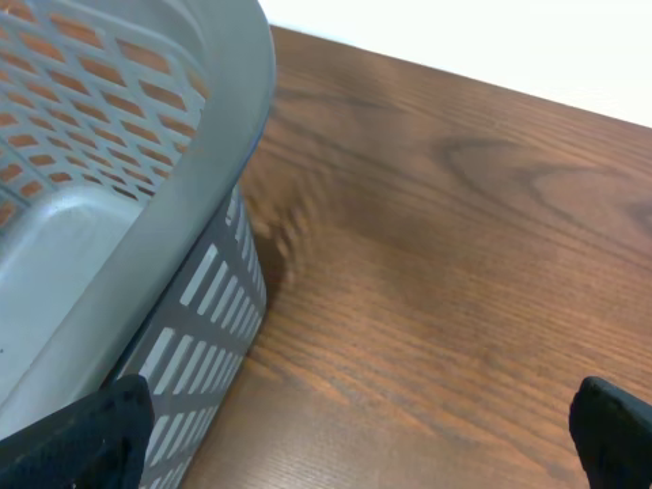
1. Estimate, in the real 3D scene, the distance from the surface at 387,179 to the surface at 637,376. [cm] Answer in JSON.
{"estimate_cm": 28.0}
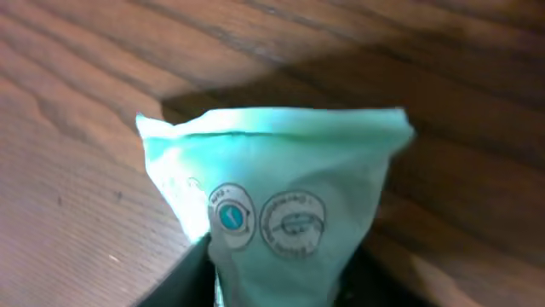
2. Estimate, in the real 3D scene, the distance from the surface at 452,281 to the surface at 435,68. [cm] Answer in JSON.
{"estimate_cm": 6.8}
